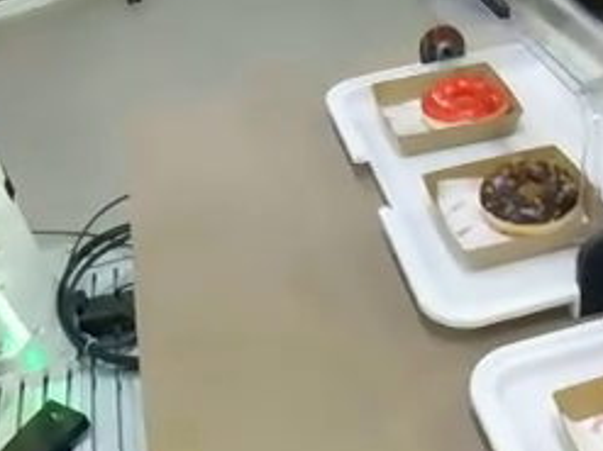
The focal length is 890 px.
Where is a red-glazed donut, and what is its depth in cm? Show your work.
Position in the image: (462, 98)
Opposite edges: (423, 98), (506, 98)
Apparent size = 506 - 423 = 83 px
Physical size ≈ 9.1 cm
Distance = focal length * physical size / apparent size = 890 * 9.1 / 83 = 97.6 cm
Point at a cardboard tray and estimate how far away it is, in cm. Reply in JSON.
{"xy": [582, 403], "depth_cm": 61.7}
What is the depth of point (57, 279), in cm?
105.6
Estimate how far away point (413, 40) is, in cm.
287.2
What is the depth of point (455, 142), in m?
0.91
